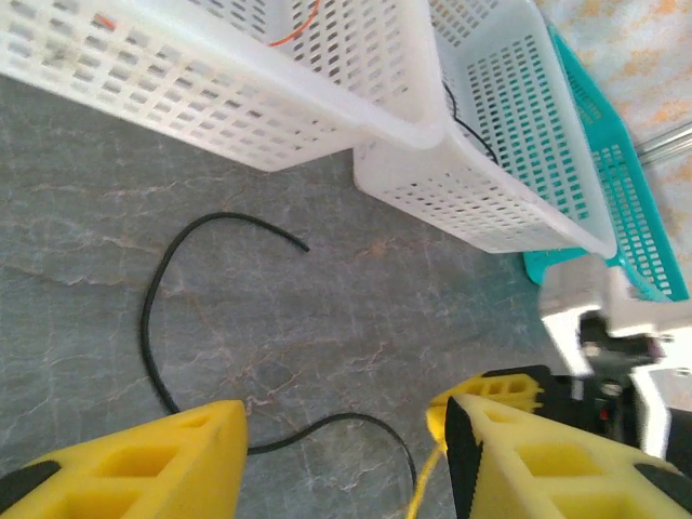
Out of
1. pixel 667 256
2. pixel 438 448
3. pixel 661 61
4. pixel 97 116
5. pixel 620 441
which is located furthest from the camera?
pixel 661 61

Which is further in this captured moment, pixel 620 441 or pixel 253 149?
pixel 253 149

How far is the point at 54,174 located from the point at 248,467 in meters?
0.159

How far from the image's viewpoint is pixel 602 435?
18.6cm

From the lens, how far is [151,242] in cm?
20.5

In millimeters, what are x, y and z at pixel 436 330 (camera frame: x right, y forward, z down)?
(75, 334, 55)

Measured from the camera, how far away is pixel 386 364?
0.933 feet

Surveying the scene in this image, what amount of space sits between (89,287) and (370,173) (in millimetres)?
190

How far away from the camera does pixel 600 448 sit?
0.067 meters

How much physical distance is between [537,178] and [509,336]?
162 mm

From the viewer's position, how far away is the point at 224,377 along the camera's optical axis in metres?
0.206

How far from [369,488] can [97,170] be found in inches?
8.68

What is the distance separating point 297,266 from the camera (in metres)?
0.261

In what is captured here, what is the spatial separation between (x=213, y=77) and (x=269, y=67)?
0.035 meters

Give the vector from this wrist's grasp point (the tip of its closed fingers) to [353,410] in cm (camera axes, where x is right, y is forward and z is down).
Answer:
(0.6, 15.9, 5.4)

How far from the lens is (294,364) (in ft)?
0.774

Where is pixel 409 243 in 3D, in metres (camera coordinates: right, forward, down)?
(0.056, 0.349, -0.014)

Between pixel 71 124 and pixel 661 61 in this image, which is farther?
pixel 661 61

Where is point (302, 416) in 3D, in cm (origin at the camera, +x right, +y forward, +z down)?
(-2.1, 22.8, 8.4)

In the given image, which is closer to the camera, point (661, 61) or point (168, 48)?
point (168, 48)

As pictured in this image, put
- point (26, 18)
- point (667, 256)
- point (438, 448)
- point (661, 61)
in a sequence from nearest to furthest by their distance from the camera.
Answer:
point (26, 18)
point (438, 448)
point (667, 256)
point (661, 61)

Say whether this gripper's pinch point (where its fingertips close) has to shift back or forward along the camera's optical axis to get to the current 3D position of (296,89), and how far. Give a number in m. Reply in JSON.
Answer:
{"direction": "forward", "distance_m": 0.051}

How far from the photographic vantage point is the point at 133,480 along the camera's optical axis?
6.0 centimetres

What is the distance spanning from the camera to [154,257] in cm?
20.3

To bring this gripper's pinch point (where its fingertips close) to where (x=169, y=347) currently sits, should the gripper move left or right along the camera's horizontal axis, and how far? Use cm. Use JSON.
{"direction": "left", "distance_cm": 8.0}

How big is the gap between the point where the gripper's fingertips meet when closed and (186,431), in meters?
0.035

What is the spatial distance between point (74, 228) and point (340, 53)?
181mm
